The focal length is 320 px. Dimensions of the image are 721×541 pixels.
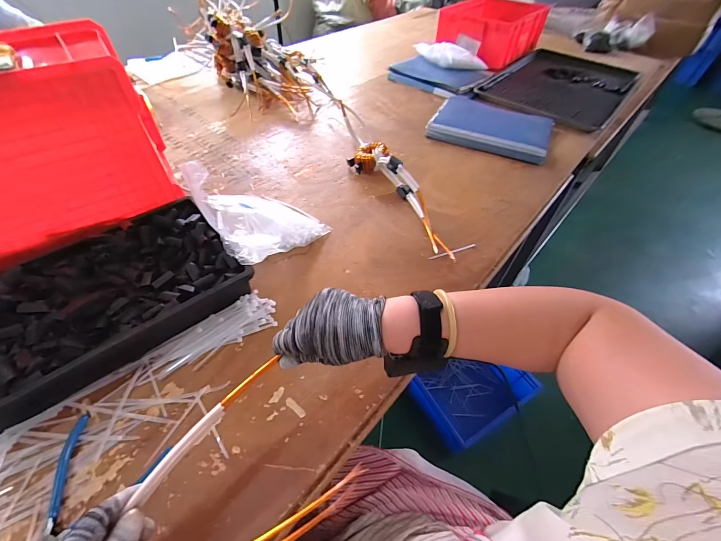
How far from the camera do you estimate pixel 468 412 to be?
3.666 feet

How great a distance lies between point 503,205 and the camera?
698 millimetres

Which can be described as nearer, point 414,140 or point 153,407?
point 153,407

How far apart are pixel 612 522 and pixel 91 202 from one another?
750 mm

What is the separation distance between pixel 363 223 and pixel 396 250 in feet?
0.310

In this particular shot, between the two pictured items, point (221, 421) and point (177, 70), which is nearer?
point (221, 421)

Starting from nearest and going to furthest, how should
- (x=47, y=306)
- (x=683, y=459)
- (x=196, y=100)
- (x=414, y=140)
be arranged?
(x=683, y=459)
(x=47, y=306)
(x=414, y=140)
(x=196, y=100)

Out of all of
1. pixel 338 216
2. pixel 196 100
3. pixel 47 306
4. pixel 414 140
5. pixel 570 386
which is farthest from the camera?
pixel 196 100

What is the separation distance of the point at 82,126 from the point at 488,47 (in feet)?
4.176

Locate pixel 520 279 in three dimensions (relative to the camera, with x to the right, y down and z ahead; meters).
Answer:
(0.718, 0.042, 1.446)

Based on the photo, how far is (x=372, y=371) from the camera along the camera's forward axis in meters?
0.459

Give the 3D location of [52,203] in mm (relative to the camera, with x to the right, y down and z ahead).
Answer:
(-492, -107, 517)

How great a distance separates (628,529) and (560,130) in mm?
985

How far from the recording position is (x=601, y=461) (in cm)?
21.8

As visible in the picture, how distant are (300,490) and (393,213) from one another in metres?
0.506

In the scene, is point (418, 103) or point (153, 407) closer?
point (153, 407)

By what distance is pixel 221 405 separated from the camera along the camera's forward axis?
12.69 inches

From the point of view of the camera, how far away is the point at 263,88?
3.243 feet

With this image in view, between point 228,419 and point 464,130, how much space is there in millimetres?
860

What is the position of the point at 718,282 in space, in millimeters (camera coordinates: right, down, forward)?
(1602, 55, 1437)

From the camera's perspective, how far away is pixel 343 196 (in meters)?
0.719

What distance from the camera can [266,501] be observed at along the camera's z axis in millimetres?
366

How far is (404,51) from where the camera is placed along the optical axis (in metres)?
1.248
